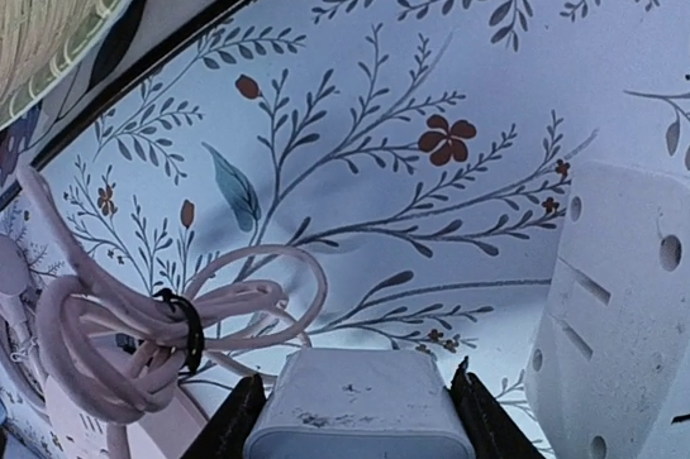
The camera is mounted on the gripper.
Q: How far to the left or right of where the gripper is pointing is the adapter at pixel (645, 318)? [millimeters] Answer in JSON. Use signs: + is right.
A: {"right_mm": 48}
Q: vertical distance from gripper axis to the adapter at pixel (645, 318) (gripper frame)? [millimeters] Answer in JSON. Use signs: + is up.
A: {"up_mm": 40}
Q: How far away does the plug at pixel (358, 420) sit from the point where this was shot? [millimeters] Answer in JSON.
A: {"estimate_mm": 72}
